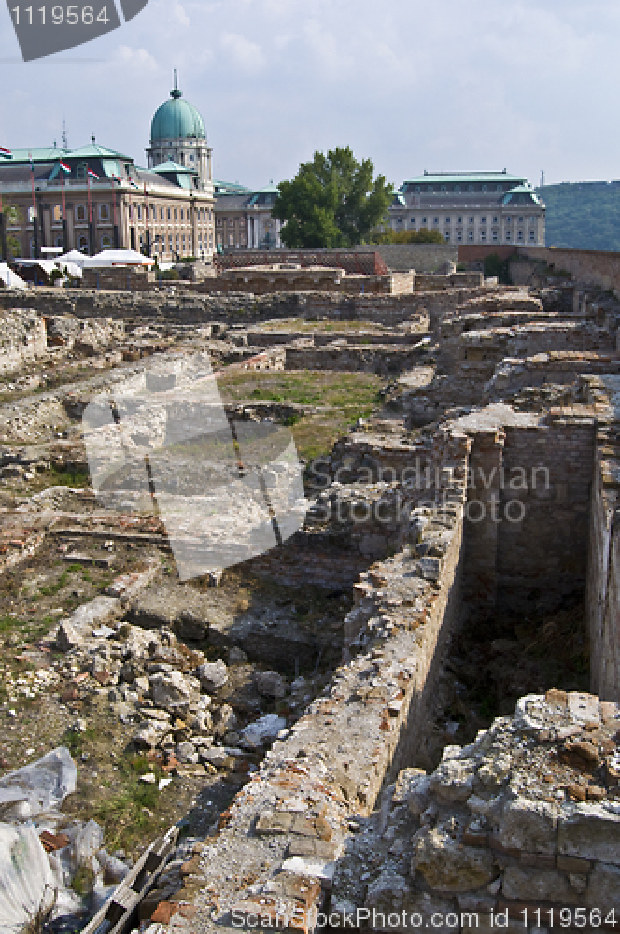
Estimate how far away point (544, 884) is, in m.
2.777
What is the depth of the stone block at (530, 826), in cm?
275.8
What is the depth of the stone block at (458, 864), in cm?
287.1
